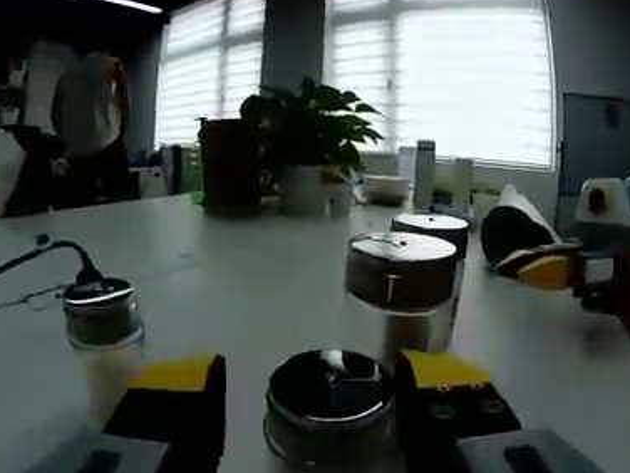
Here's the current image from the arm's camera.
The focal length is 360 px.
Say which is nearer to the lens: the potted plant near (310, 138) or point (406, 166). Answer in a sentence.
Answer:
Of the potted plant near (310, 138) and point (406, 166), the lower depth value goes to the potted plant near (310, 138).
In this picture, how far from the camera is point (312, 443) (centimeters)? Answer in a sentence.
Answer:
Relative to the camera, point (312, 443) sits at a depth of 9.8 cm.
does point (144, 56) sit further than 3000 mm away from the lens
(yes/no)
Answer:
yes
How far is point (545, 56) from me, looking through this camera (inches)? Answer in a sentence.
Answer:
Point (545, 56) has a depth from the camera of 69.1 in.
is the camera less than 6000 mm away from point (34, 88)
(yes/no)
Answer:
yes
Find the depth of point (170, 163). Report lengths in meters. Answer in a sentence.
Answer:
From the viewpoint of this photo, point (170, 163) is 1.613 m away.
